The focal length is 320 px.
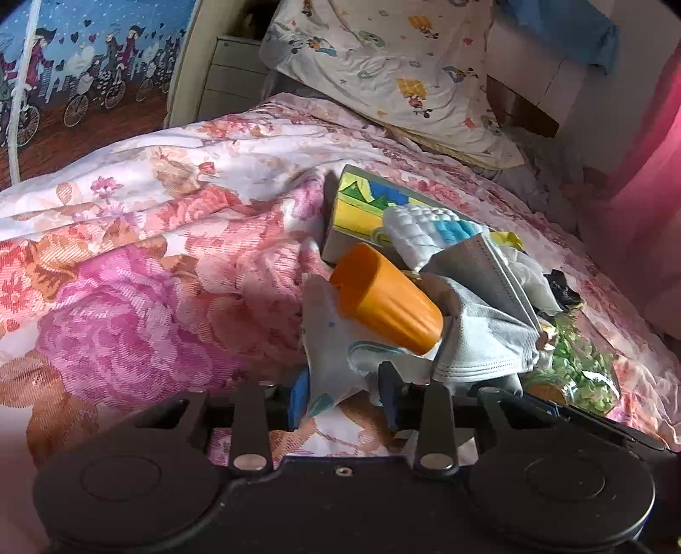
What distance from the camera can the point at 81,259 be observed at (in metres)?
0.16

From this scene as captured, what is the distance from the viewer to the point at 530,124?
1508 millimetres

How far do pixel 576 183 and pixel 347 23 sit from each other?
1.31m

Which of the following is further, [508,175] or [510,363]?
[508,175]

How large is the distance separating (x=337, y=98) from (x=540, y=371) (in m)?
1.04

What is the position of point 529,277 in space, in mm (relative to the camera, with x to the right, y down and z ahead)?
(208, -18, 318)

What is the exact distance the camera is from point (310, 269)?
28.7cm

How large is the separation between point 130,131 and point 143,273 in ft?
3.46

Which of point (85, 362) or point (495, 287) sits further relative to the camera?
point (495, 287)

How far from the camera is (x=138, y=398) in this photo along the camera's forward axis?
131 mm

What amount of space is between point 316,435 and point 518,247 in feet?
1.74

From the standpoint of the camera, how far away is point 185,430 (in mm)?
66

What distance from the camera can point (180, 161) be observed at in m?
0.34

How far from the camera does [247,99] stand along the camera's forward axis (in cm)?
124.6

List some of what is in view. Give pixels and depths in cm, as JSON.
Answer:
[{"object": "orange cup", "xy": [385, 298], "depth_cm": 12.2}, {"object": "cartoon pillow", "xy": [396, 72], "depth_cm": 97.1}, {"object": "grey face mask", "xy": [485, 337], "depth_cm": 15.3}, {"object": "box", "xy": [357, 208], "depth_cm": 45.4}]

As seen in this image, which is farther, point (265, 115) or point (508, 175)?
point (508, 175)

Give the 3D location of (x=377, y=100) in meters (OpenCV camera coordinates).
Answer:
(0.109, -0.665, 0.953)

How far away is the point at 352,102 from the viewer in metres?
0.95
